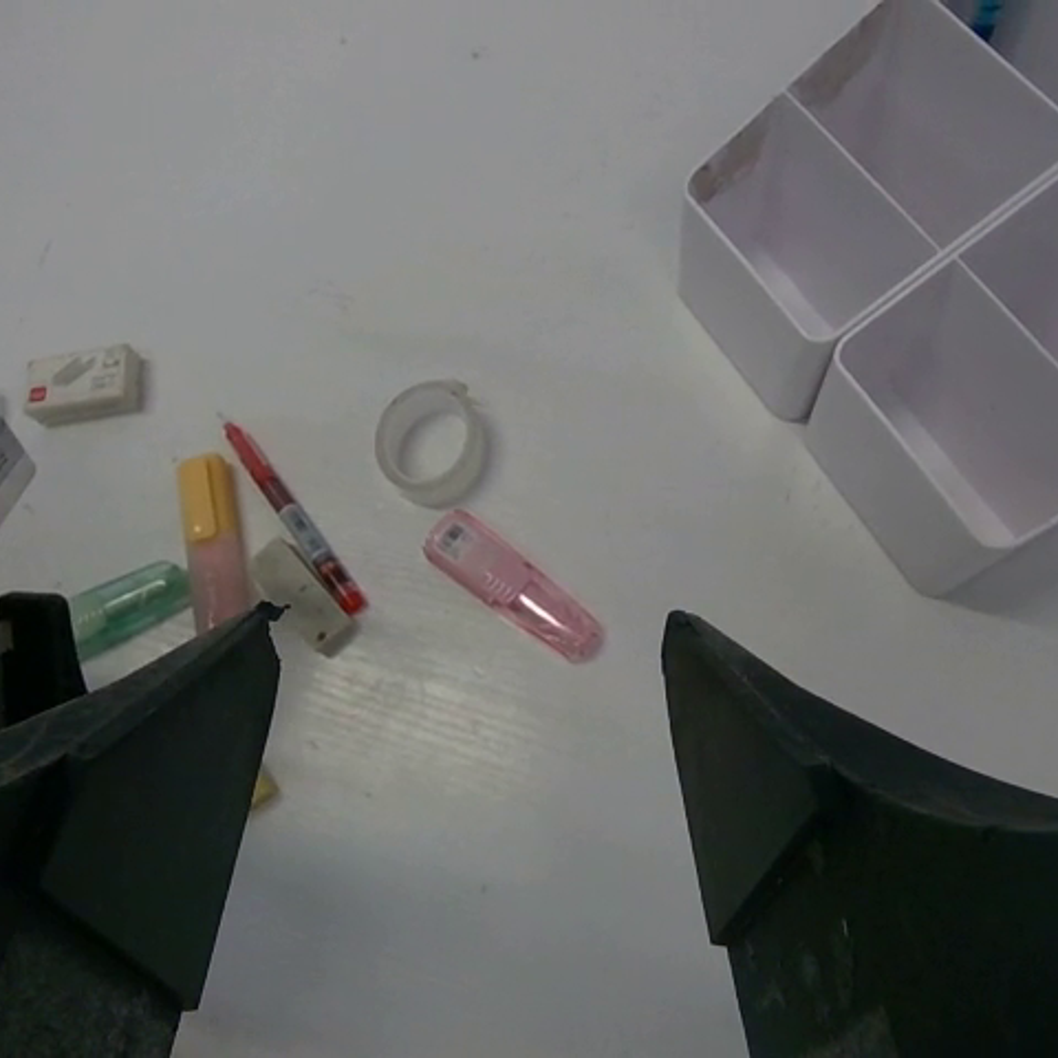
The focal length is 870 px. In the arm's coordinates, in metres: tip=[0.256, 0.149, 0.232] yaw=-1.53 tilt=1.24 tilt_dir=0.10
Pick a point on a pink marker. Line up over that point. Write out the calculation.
Pink marker: pixel (463, 545)
Spot straight below the gripper: (575, 761)
Error right in the image ≈ -0.043 m
Error up in the image ≈ 0.089 m
Image right, in the arm's axes = (cos(yaw), sin(yaw)) = (cos(-1.53), sin(-1.53)) = (0.041, -0.999)
Image up, in the arm's axes = (-sin(yaw), cos(yaw)) = (0.999, 0.041)
Move = error right × image right + error up × image up = -0.043 × (0.041, -0.999) + 0.089 × (0.999, 0.041) = (0.087, 0.047) m
Goal = tip + move = (0.256, 0.149) + (0.087, 0.047) = (0.343, 0.196) m
Distance to move = √(0.087² + 0.047²) = 0.099 m
Already lined up (within 0.02 m)? 0.099 ≥ 0.02, so no
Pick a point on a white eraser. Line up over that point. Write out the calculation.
White eraser: pixel (95, 384)
Spot straight below the gripper: (575, 761)
Error right in the image ≈ -0.228 m
Error up in the image ≈ 0.178 m
Image right, in the arm's axes = (cos(yaw), sin(yaw)) = (cos(-1.53), sin(-1.53)) = (0.041, -0.999)
Image up, in the arm's axes = (-sin(yaw), cos(yaw)) = (0.999, 0.041)
Move = error right × image right + error up × image up = -0.228 × (0.041, -0.999) + 0.178 × (0.999, 0.041) = (0.168, 0.235) m
Goal = tip + move = (0.256, 0.149) + (0.168, 0.235) = (0.424, 0.384) m
Distance to move = √(0.168² + 0.235²) = 0.289 m
Already lined up (within 0.02 m)? 0.289 ≥ 0.02, so no
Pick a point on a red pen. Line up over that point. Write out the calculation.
Red pen: pixel (267, 479)
Spot straight below the gripper: (575, 761)
Error right in the image ≈ -0.139 m
Error up in the image ≈ 0.128 m
Image right, in the arm's axes = (cos(yaw), sin(yaw)) = (cos(-1.53), sin(-1.53)) = (0.041, -0.999)
Image up, in the arm's axes = (-sin(yaw), cos(yaw)) = (0.999, 0.041)
Move = error right × image right + error up × image up = -0.139 × (0.041, -0.999) + 0.128 × (0.999, 0.041) = (0.122, 0.144) m
Goal = tip + move = (0.256, 0.149) + (0.122, 0.144) = (0.378, 0.293) m
Distance to move = √(0.122² + 0.144²) = 0.189 m
Already lined up (within 0.02 m)? 0.189 ≥ 0.02, so no
